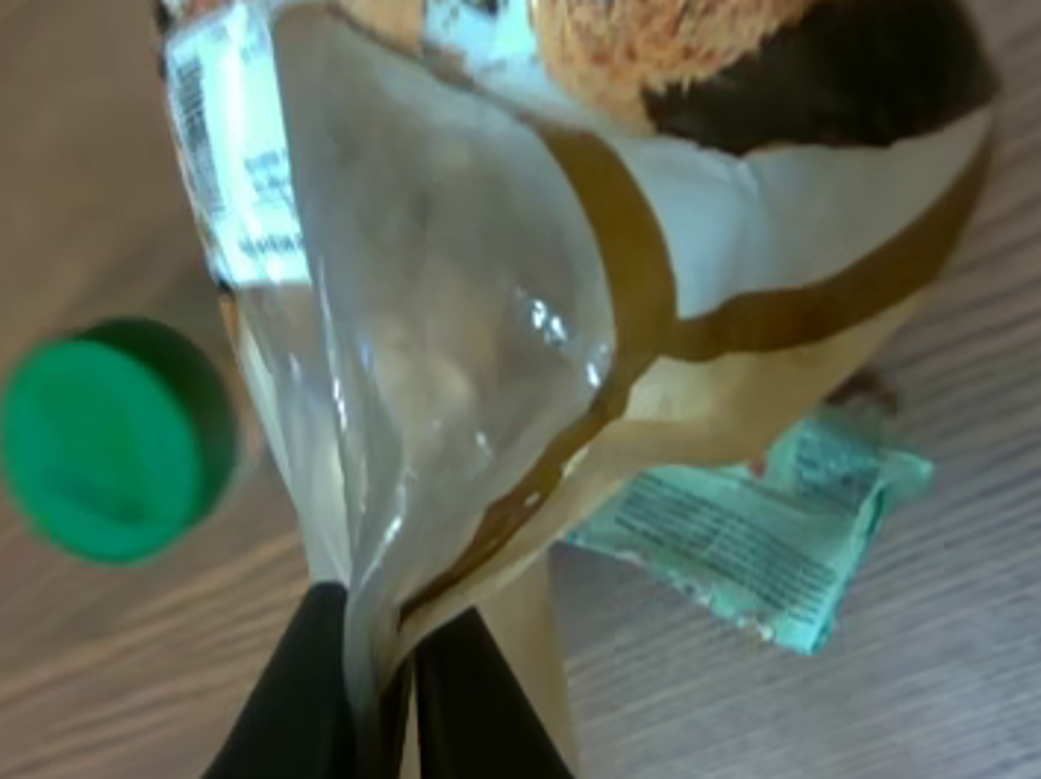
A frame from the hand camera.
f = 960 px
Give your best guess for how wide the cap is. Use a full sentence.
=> From the image, the width of the cap is estimated at 6.9 cm.
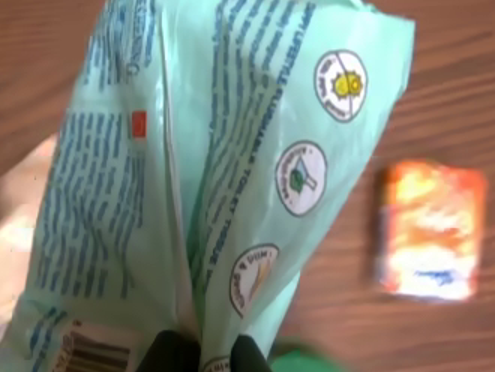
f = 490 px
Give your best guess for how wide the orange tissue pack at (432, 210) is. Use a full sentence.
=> From the image, the width of the orange tissue pack at (432, 210) is estimated at 5.7 cm.
